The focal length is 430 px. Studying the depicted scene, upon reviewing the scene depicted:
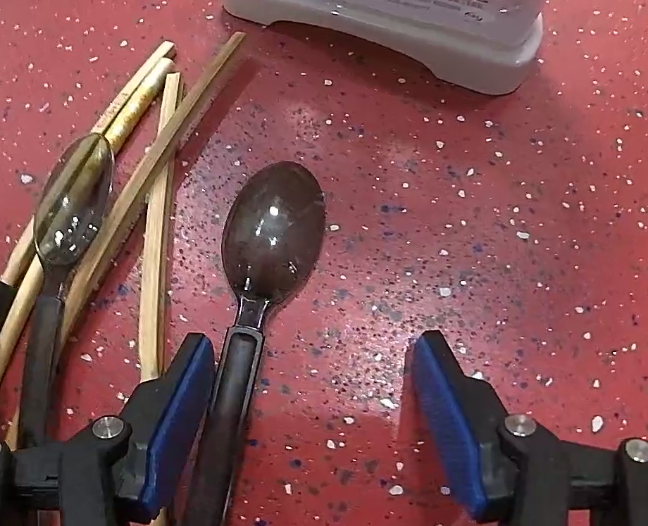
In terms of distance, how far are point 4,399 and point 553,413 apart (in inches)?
7.55

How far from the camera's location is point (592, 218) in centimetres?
14.7

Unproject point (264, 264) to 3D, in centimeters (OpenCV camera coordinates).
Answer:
(-1.8, 0.1, 13.2)

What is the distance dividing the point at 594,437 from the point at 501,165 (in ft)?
0.351

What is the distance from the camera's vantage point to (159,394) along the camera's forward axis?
3.48 inches

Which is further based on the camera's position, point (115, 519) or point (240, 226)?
point (240, 226)

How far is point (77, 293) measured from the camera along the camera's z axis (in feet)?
0.418

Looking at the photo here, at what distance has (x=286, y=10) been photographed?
17.1cm

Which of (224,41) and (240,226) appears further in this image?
(224,41)

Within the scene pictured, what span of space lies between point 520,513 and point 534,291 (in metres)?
0.095

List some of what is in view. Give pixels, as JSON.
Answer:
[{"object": "clear dark spoon", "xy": [73, 203]}]

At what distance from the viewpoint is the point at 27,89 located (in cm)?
17.8

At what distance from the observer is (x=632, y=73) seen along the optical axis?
179 mm

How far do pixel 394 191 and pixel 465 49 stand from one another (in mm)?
68

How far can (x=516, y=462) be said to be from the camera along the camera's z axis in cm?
7.1

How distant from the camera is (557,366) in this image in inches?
5.01

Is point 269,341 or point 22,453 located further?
point 269,341

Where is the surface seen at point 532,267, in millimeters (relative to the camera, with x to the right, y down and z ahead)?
(73, 3, 140)
